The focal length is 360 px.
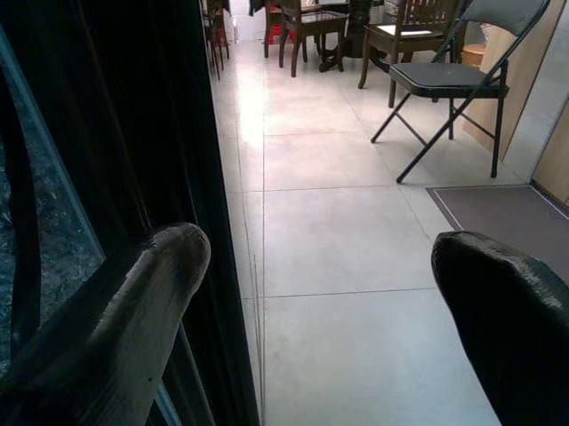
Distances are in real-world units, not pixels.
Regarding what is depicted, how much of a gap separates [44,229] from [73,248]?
0.058 feet

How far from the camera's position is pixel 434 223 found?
130.6cm

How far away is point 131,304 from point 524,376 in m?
0.074

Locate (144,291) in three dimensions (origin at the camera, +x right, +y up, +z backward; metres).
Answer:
(-0.026, -0.015, -0.067)

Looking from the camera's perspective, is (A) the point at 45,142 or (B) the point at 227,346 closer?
(A) the point at 45,142

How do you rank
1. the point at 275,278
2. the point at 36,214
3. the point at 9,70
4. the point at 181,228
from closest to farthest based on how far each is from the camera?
the point at 181,228 → the point at 9,70 → the point at 36,214 → the point at 275,278

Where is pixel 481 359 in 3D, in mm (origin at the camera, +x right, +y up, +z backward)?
(45, -34, -80)

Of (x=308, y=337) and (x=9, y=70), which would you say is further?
(x=308, y=337)

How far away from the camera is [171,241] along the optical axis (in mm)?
85

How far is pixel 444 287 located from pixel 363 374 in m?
0.858

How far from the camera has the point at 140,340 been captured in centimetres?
6.5

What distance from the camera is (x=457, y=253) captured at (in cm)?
9.0

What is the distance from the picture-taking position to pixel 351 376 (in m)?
0.851

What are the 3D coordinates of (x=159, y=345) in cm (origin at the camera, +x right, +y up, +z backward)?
(-2.6, -2.8, -7.4)

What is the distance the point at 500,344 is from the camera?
73mm

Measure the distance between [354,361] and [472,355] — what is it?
87.7cm

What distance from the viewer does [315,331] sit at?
948mm

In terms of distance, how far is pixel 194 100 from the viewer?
0.186m

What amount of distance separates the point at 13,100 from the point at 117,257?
0.104 meters

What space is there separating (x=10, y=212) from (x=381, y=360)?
0.892 metres

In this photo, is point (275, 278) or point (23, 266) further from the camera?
point (275, 278)

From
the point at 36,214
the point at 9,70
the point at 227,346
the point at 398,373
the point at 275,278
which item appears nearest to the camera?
the point at 9,70

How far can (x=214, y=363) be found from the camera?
0.327 meters
